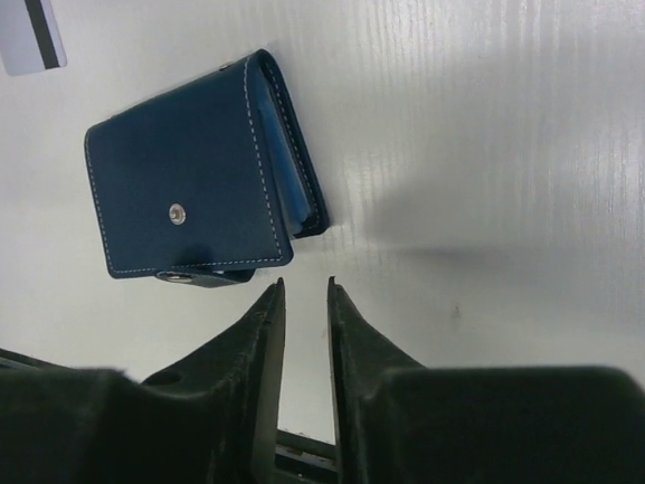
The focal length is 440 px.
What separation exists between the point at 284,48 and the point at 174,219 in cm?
8.1

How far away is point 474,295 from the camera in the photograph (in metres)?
0.162

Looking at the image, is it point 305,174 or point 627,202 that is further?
point 305,174

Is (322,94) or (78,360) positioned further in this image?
(78,360)

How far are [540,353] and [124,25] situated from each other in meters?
0.219

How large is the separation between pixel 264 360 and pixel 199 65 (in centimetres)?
13.3

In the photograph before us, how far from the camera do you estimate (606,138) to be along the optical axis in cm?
12.6

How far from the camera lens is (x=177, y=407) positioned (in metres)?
0.046

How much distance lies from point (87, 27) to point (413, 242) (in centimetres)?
18.0

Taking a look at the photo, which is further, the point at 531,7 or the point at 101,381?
the point at 531,7

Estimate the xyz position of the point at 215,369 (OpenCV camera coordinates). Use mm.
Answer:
(-20, 23, 80)

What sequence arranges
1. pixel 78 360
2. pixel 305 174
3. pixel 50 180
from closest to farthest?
pixel 305 174 < pixel 50 180 < pixel 78 360

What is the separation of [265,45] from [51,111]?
14.5 centimetres

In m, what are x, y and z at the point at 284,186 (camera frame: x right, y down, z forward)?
(-0.015, -0.021, 0.168)

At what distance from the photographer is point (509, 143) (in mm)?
138

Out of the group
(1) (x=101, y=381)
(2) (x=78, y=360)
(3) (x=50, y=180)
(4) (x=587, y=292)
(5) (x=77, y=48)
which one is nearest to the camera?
(1) (x=101, y=381)

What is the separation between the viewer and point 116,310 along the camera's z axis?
276mm

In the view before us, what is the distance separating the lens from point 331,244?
0.602ft

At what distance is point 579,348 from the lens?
151 mm

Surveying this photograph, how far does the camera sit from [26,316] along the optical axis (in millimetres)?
338

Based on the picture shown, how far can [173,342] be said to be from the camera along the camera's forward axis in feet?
0.852

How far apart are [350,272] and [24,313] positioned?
0.290 metres

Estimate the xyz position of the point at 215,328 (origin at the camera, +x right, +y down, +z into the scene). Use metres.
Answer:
(-0.058, 0.046, 0.237)
